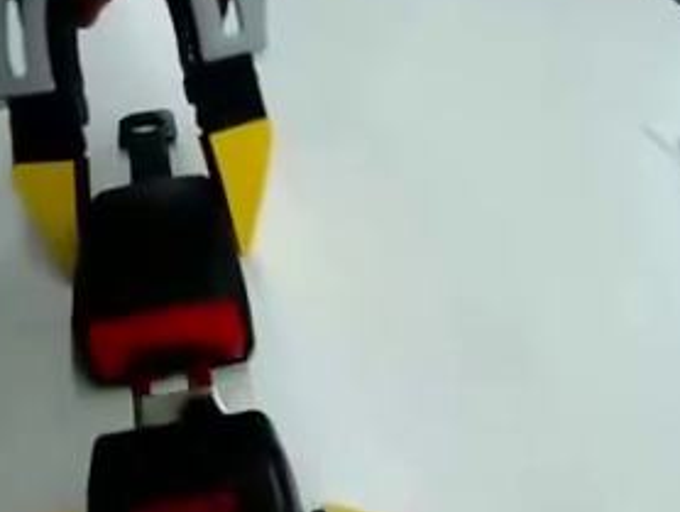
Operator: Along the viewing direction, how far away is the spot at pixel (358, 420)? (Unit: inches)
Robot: It's 5.8 inches away.
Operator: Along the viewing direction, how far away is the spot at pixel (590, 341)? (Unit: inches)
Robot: It's 7.0 inches away.
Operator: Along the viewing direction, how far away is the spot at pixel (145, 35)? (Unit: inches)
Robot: It's 12.8 inches away.
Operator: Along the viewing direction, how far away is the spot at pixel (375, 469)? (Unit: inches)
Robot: It's 5.4 inches away.
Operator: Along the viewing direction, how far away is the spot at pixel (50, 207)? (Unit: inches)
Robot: It's 5.8 inches away.
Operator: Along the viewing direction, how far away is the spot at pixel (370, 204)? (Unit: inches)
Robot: It's 8.4 inches away.
